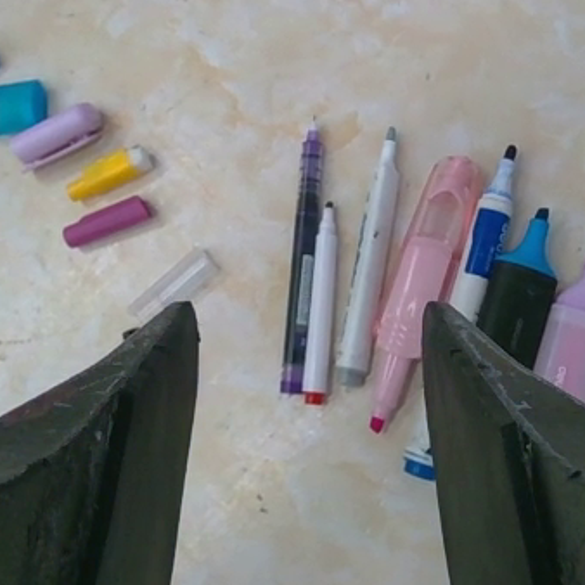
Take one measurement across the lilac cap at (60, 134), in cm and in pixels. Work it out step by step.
Real span ≈ 4.4 cm
Edge pixels: (18, 156), (102, 114)
Span in pixels = √((102 - 18)² + (156 - 114)²) = 94 px
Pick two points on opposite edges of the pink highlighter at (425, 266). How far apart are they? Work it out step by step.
Real span ≈ 11.8 cm
Edge pixels: (374, 429), (461, 156)
Span in pixels = √((461 - 374)² + (429 - 156)²) = 287 px
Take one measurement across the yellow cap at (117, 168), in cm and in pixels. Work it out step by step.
Real span ≈ 4.2 cm
Edge pixels: (68, 193), (146, 154)
Span in pixels = √((146 - 68)² + (193 - 154)²) = 87 px
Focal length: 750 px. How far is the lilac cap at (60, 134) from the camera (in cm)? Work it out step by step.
Depth = focal length × real span / span in pixels = 750 × 4.4 / 94 = 35.1 cm
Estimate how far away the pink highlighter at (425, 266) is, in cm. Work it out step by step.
Depth = focal length × real span / span in pixels = 750 × 11.8 / 287 = 30.8 cm
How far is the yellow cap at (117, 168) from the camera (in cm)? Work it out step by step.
Depth = focal length × real span / span in pixels = 750 × 4.2 / 87 = 36.2 cm
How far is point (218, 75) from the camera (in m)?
0.364
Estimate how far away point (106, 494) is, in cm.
8.3
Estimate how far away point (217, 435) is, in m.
0.317
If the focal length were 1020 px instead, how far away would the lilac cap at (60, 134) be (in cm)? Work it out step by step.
Depth = focal length × real span / span in pixels = 1020 × 4.4 / 94 = 47.7 cm
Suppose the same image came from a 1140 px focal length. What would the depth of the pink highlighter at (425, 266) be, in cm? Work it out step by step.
Depth = focal length × real span / span in pixels = 1140 × 11.8 / 287 = 46.9 cm
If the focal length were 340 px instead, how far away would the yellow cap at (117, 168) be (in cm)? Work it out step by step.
Depth = focal length × real span / span in pixels = 340 × 4.2 / 87 = 16.4 cm
